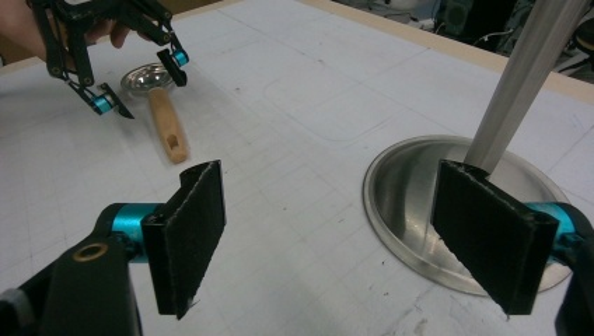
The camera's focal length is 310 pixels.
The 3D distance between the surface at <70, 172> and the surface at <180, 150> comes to 110 mm.
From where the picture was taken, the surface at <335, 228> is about 221 mm away.
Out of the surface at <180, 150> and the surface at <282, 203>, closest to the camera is the surface at <282, 203>.
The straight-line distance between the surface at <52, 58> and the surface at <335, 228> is 266 mm.
